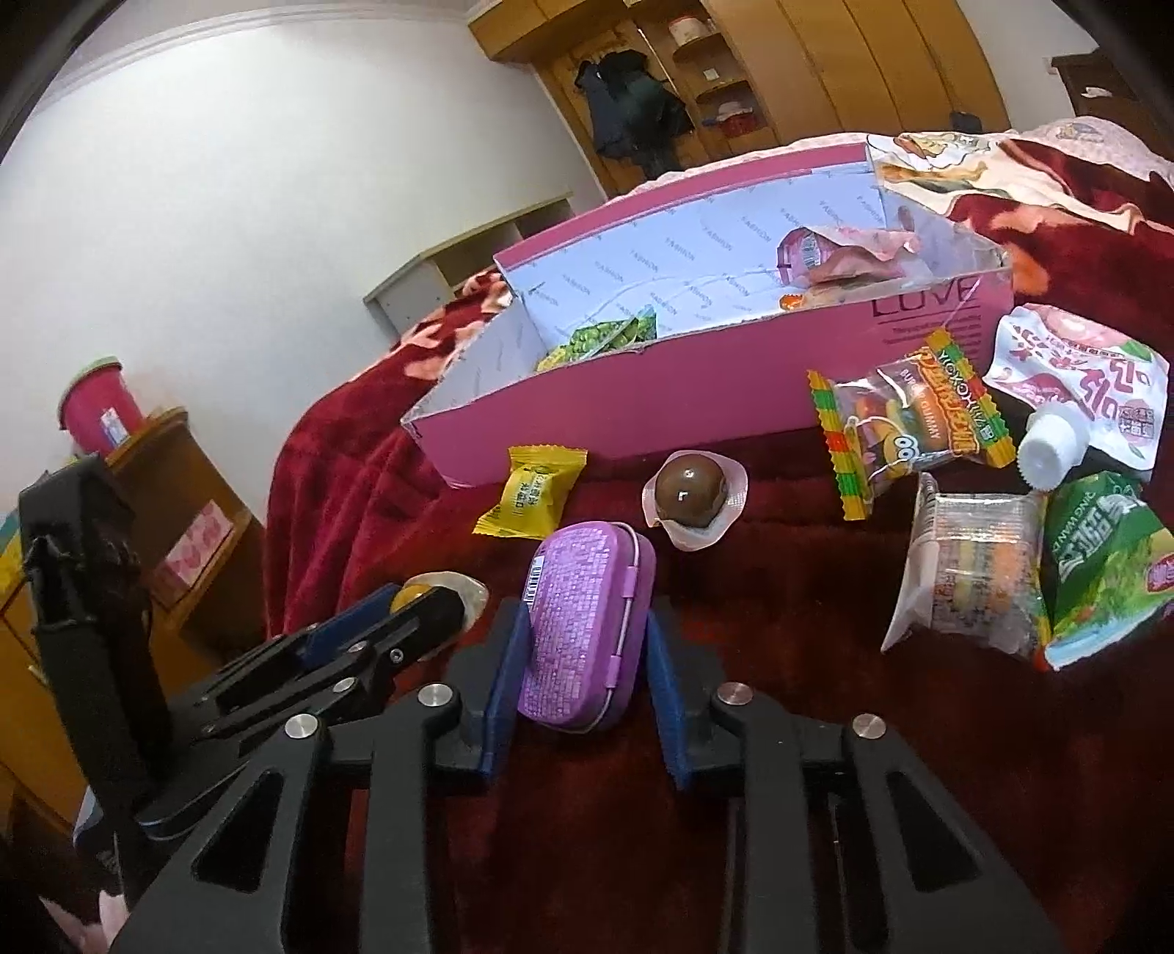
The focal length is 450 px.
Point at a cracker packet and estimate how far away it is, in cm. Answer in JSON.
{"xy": [544, 472], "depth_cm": 17.4}
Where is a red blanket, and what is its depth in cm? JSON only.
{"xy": [585, 853], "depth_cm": 8.3}
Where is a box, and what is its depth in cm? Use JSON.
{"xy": [690, 246], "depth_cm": 26.1}
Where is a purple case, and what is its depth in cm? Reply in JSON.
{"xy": [588, 584], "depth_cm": 11.5}
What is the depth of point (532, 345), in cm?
32.8
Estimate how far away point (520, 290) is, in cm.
31.2
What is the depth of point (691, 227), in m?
0.251
